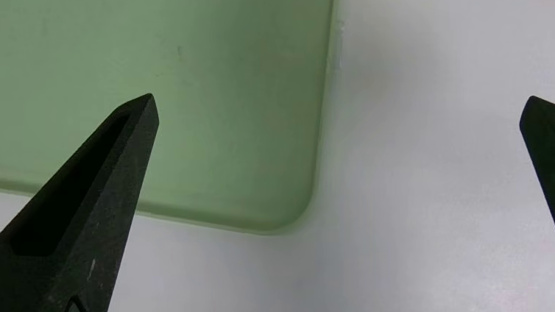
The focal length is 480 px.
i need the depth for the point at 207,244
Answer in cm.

32.6

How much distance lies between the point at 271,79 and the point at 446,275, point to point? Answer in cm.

16.3

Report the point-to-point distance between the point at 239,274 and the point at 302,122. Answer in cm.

10.9

